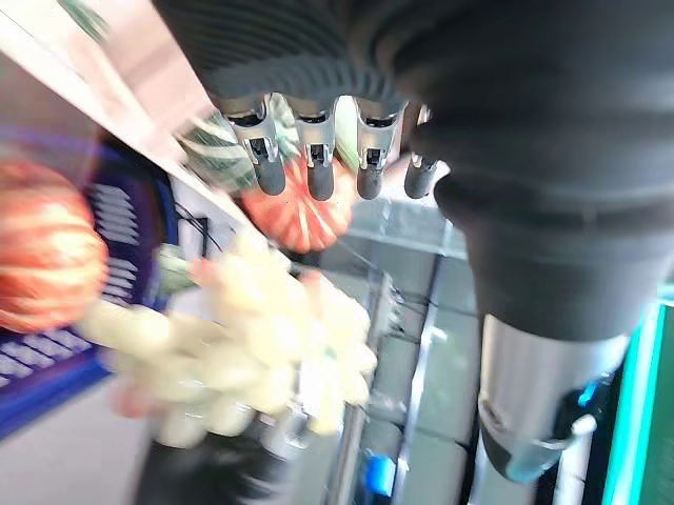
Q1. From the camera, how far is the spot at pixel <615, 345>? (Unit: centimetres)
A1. 6.5 cm

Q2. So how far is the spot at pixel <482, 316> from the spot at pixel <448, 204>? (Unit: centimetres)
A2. 2.8 cm

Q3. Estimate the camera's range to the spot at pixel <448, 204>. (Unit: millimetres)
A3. 67 mm

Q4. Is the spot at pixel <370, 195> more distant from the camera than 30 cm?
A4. No

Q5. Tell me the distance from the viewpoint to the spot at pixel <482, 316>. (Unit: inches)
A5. 3.0 in

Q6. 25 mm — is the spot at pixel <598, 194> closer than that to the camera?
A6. No

